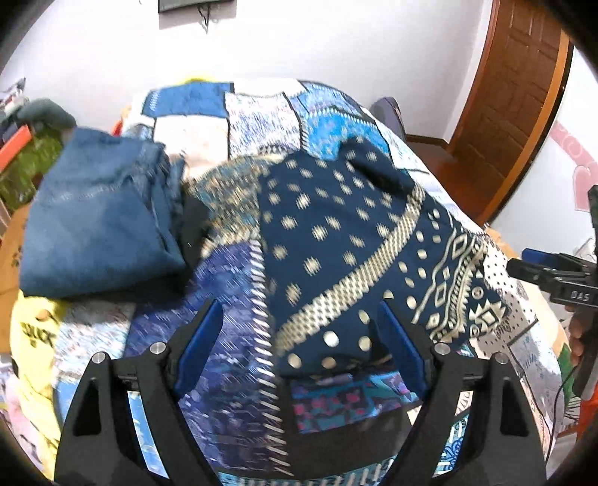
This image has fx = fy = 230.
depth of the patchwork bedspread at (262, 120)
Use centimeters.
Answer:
48.6 cm
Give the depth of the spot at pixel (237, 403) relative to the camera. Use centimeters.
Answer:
14.6 cm
